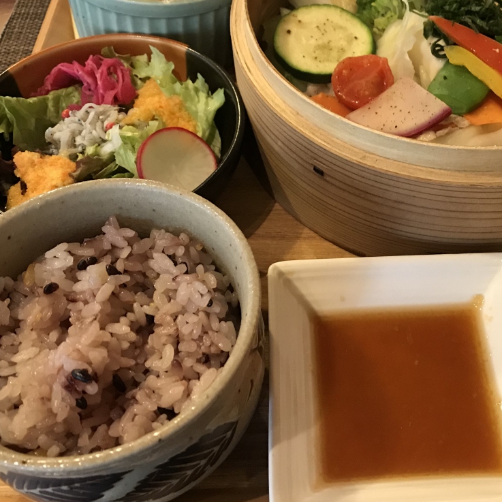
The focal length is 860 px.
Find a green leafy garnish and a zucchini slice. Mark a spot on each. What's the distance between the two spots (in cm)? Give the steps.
Green leafy garnish: at (23, 119), depth ~ 35.9 cm
Zucchini slice: at (320, 41), depth ~ 38.1 cm
Offset in the image plane ~ 12.8 cm
Depth offset = 38.1 - 35.9 = 2.2 cm
Straight-line distance = sqrt(offset in the image plane**2 + depth offset**2) = sqrt(12.8**2 + 2.2**2) = 13.0 cm
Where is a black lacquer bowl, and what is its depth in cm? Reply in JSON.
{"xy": [80, 52], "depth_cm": 37.9}
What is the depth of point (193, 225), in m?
0.291
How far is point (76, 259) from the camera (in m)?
0.289
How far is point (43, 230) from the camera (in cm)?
28.6
